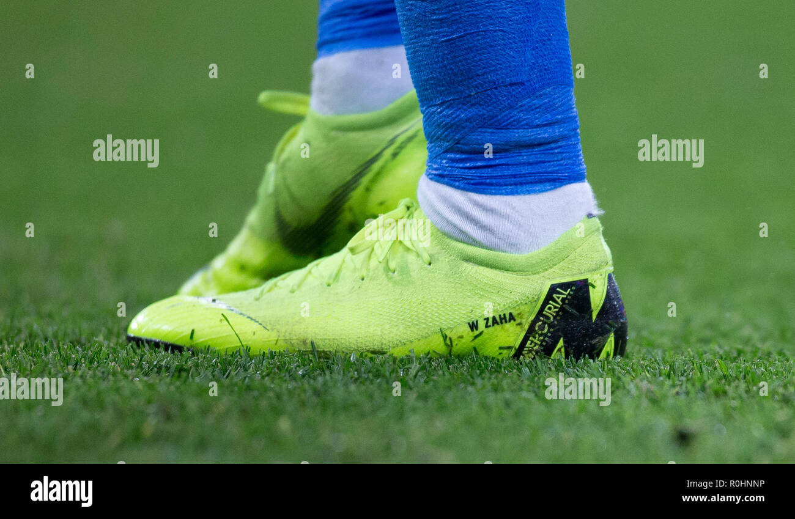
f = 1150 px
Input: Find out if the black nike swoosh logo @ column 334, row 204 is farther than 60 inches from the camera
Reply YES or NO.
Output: NO
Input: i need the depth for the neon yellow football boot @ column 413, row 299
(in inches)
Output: The neon yellow football boot @ column 413, row 299 is at a depth of 24.6 inches.
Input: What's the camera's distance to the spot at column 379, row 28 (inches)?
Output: In camera coordinates, the spot at column 379, row 28 has a depth of 29.4 inches.
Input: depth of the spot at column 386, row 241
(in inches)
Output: Along the camera's viewing axis, the spot at column 386, row 241 is 25.4 inches out.
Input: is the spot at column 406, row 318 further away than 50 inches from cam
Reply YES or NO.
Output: NO
